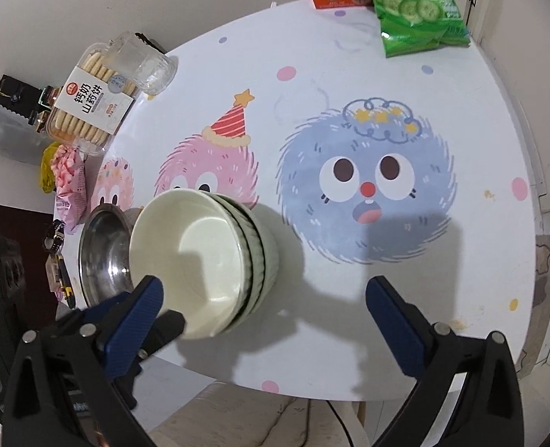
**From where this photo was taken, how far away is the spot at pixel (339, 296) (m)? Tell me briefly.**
The spot at pixel (339, 296) appears at a camera distance of 0.212 meters.

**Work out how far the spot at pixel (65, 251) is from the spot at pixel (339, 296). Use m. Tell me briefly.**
Straight-line distance, the spot at pixel (65, 251) to the spot at pixel (339, 296): 0.620 meters.

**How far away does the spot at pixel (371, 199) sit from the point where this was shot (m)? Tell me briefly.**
From the lens, the spot at pixel (371, 199) is about 0.208 meters away.

